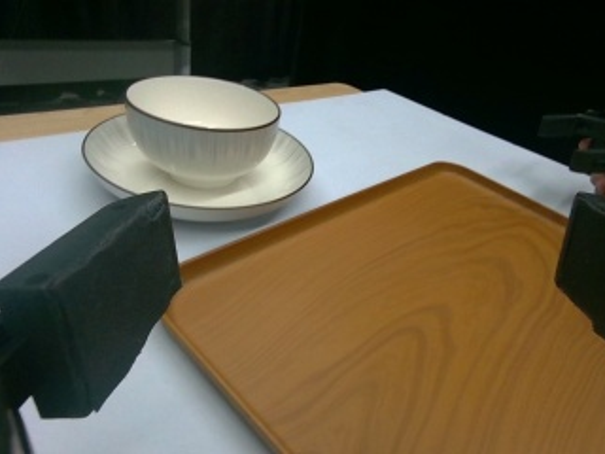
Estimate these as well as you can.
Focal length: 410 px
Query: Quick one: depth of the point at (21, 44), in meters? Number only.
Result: 1.456
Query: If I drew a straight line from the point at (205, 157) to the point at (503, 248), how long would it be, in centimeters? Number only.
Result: 26.3
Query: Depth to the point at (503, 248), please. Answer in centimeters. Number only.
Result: 35.1
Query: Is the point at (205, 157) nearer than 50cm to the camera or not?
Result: Yes.
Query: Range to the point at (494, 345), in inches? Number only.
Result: 9.9
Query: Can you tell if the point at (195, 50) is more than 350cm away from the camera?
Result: No.
